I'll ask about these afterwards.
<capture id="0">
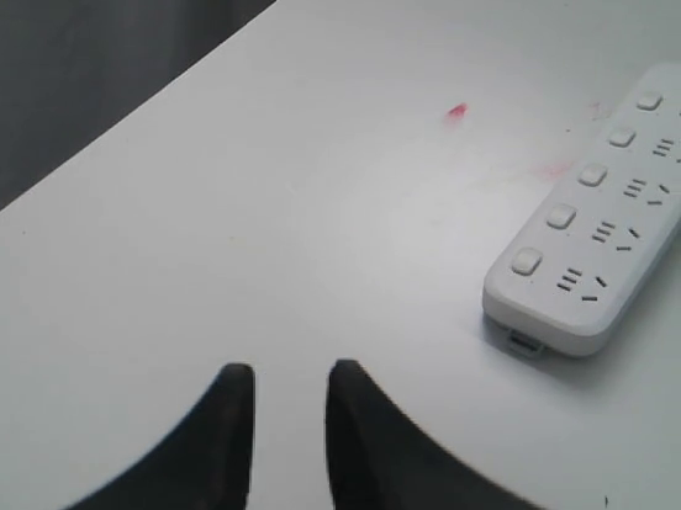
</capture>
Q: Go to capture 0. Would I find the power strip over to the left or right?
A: Right.
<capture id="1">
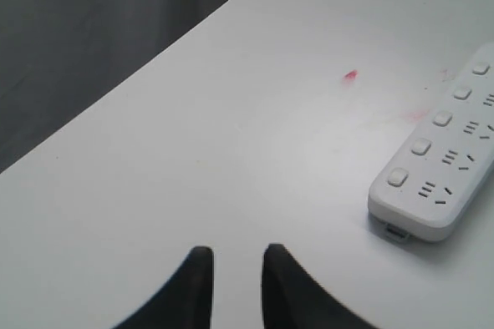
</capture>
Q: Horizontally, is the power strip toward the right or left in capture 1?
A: Right.
